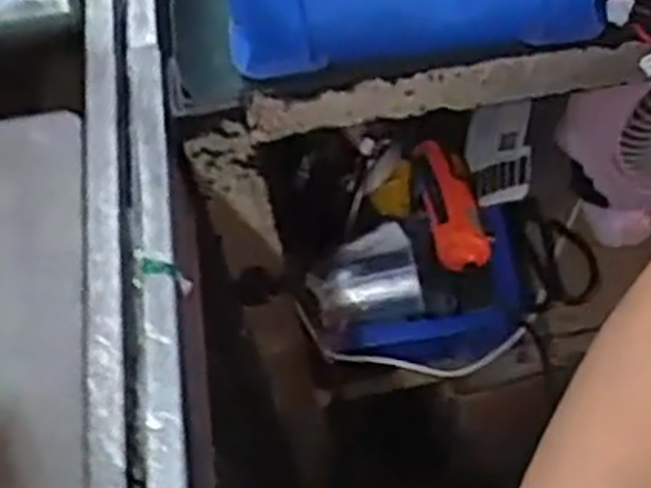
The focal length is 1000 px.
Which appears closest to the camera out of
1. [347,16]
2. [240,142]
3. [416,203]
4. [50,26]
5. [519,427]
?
[347,16]

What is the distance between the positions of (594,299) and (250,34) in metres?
0.495

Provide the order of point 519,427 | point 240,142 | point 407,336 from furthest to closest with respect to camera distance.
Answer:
point 519,427
point 407,336
point 240,142

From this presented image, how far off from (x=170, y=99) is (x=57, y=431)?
0.595ft

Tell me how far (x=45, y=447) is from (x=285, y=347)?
35.2 cm

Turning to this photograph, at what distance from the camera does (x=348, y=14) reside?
49.0 cm

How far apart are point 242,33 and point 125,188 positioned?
0.099 meters

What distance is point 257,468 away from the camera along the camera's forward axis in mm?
1082

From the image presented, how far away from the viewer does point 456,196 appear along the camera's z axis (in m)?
0.823

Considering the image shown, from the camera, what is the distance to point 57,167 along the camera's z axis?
52.9cm

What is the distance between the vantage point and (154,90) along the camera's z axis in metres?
0.557

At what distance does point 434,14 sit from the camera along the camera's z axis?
50.4 centimetres

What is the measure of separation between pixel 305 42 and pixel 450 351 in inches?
14.97

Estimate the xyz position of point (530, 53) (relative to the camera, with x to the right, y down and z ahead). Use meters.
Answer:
(0.110, -0.103, 0.526)

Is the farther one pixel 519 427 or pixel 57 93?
pixel 519 427

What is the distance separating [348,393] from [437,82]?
39.9cm

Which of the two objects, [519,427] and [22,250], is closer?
[22,250]

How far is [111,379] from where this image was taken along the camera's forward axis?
0.458m

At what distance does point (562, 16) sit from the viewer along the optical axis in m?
0.539

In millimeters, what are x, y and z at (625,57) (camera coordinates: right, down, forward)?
(167, -104, 538)

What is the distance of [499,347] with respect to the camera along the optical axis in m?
0.832

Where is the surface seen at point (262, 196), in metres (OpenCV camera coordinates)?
(-0.037, -0.028, 0.596)

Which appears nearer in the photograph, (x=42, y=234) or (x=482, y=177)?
(x=42, y=234)
